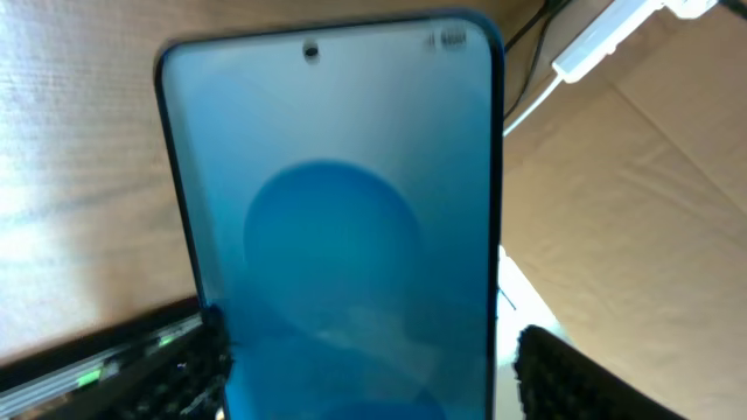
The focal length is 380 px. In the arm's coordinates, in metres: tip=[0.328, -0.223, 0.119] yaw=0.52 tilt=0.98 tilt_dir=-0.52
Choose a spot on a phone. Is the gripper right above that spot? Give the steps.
Phone: at (333, 120)
Going straight down, the gripper lands at: (372, 345)
Offset right in the image ≈ 0.019 m, ignoring height (the point only appears left of the landing spot because of the viewpoint)
Offset up in the image ≈ 0.032 m
Image right, in the arm's axes = (cos(yaw), sin(yaw)) = (cos(0.52), sin(0.52)) = (0.868, 0.497)
Image up, in the arm's axes = (-sin(yaw), cos(yaw)) = (-0.497, 0.868)
Move = offset right × image right + offset up × image up = 0.019 × (0.868, 0.497) + 0.032 × (-0.497, 0.868) = (0.001, 0.037) m
New position = tip + move = (0.328, -0.223) + (0.001, 0.037) = (0.329, -0.186) m
Length of the move = √(0.001² + 0.037²) = 0.037 m
Lined up (within 0.02 m)? 0.037 ≥ 0.02, so no
